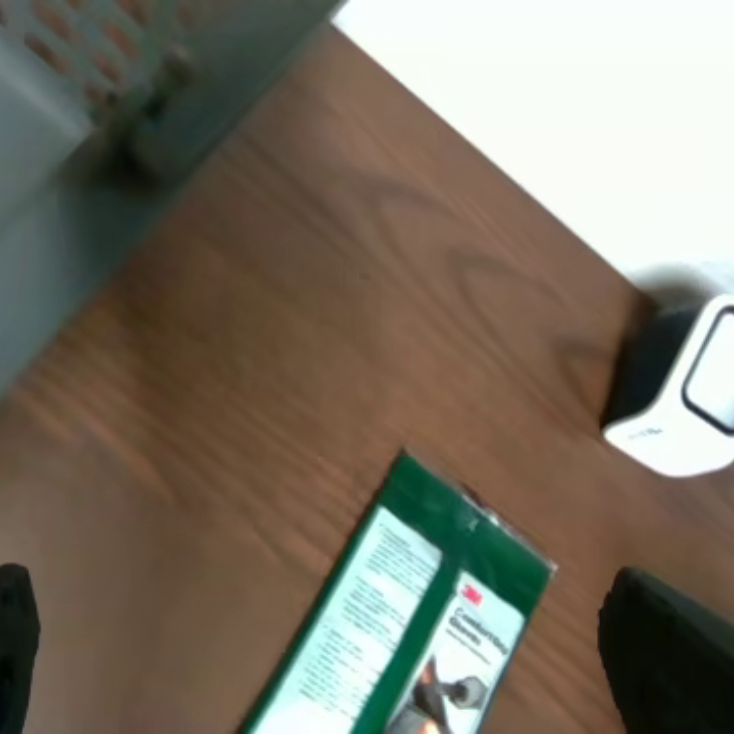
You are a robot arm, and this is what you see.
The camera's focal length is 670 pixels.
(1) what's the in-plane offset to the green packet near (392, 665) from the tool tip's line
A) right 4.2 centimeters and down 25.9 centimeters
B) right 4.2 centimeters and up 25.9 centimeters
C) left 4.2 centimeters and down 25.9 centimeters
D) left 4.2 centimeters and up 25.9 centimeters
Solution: A
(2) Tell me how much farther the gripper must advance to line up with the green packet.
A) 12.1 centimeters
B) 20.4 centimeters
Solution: B
